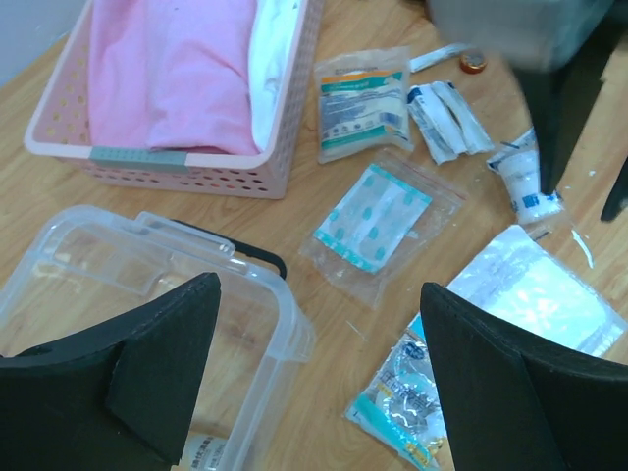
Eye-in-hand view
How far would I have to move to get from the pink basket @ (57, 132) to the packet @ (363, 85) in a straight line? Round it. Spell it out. Twenty-eight centimetres
